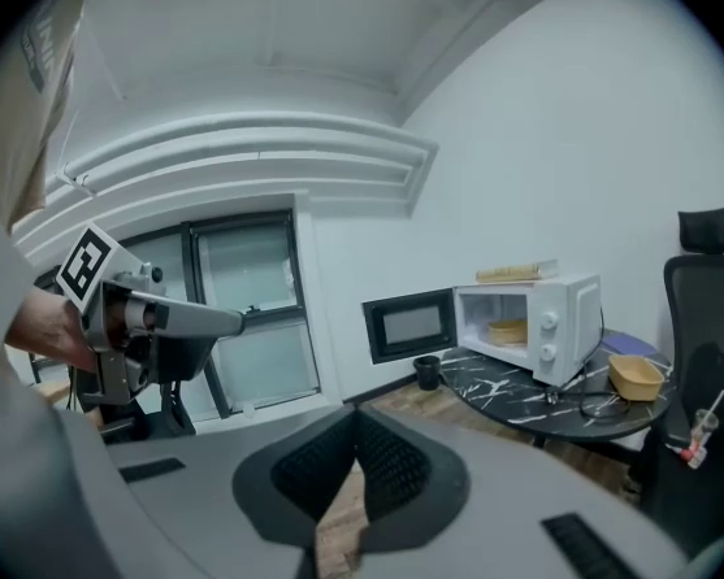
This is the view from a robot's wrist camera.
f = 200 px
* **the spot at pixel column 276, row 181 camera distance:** 133 cm
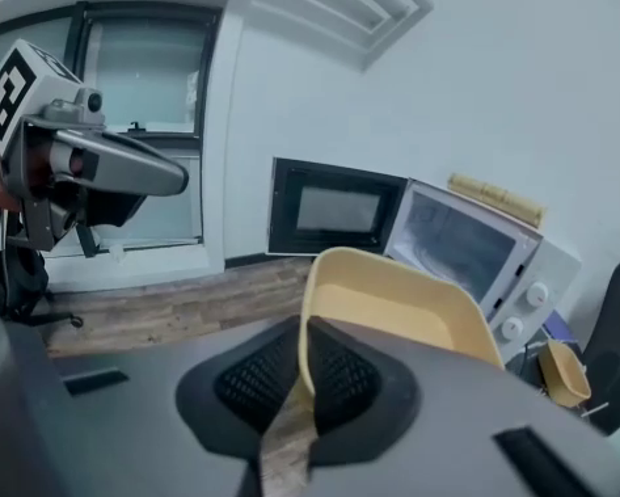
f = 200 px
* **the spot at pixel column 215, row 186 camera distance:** 105 cm
